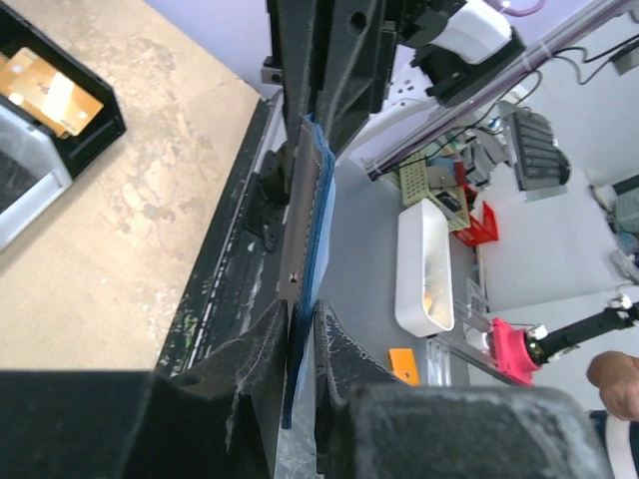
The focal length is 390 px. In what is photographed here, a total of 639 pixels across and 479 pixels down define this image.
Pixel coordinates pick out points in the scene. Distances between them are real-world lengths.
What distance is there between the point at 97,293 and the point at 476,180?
1383 millimetres

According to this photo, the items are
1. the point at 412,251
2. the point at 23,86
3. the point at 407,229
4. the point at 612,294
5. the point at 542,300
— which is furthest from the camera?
the point at 542,300

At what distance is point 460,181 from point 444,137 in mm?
147

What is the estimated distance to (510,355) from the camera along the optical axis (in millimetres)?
1010

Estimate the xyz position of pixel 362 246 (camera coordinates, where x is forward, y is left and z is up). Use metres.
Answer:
(0.853, -0.084, -0.009)

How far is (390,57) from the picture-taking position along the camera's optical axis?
207 millimetres

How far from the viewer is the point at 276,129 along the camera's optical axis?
32.51 inches

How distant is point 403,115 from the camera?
0.56 metres

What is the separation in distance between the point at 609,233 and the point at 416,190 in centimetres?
227.3

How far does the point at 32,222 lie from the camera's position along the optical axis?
42.3 centimetres

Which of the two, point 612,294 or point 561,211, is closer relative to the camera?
point 612,294

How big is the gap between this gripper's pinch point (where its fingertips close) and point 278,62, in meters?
0.15

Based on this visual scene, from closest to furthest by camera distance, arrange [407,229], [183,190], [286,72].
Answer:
1. [286,72]
2. [183,190]
3. [407,229]

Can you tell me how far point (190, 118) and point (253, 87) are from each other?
0.23 meters

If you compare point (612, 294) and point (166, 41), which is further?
point (612, 294)

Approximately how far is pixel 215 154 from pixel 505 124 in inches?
20.89

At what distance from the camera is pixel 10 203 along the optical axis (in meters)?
0.42

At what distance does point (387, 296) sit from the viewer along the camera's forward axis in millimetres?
844

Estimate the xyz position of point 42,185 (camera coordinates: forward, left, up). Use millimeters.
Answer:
(429, 315, 65)

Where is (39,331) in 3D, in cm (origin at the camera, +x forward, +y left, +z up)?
(41.0, 30.4, -9.5)

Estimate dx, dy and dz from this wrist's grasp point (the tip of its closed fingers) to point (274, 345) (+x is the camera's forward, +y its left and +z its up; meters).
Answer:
(-0.048, 0.005, -0.002)

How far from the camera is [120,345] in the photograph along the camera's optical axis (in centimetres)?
45.8

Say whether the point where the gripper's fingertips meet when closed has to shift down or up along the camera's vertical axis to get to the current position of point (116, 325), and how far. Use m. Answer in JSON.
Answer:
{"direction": "down", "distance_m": 0.075}

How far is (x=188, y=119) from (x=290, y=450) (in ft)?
1.83

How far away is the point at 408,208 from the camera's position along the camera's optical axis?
3.441ft

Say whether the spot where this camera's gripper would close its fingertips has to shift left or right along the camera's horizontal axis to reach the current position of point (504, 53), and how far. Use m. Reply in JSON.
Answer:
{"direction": "right", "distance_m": 0.226}

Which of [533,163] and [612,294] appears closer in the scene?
[533,163]
